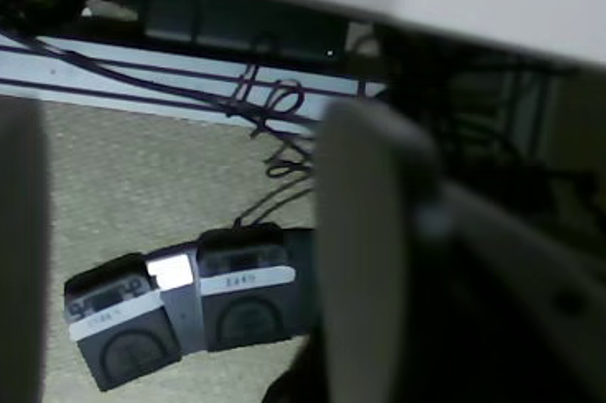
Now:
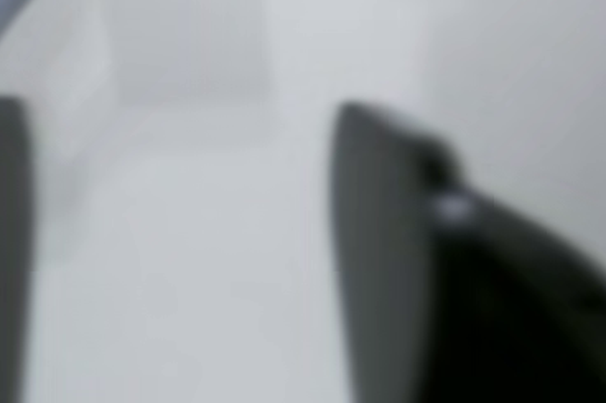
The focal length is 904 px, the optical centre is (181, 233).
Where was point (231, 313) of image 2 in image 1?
out of view
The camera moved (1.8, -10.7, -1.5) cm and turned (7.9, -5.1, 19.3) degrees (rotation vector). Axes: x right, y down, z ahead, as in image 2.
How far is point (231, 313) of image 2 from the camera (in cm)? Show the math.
Same point in image 1: out of view, so can't triangulate
Depth by eye ~ 19.3 cm
